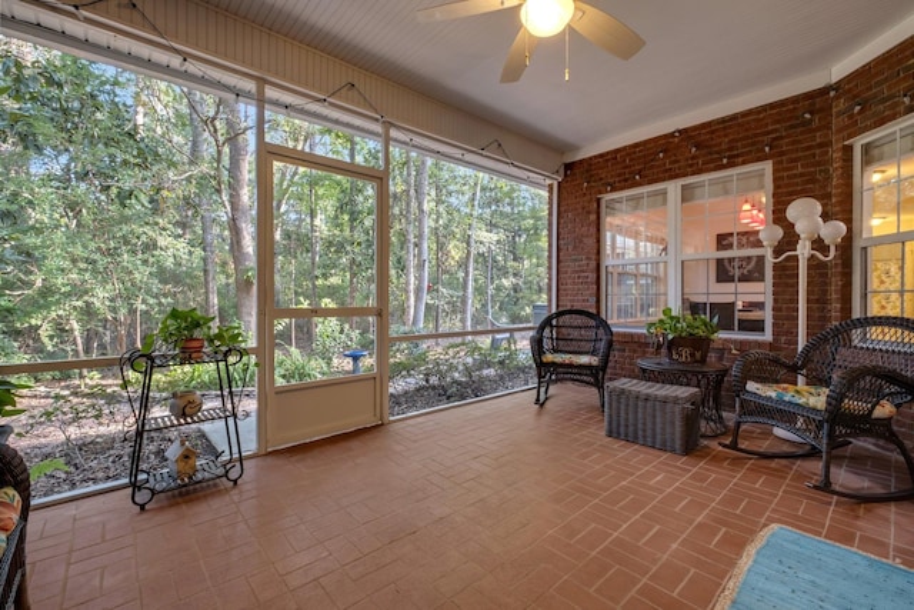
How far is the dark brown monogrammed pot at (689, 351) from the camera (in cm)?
333.0
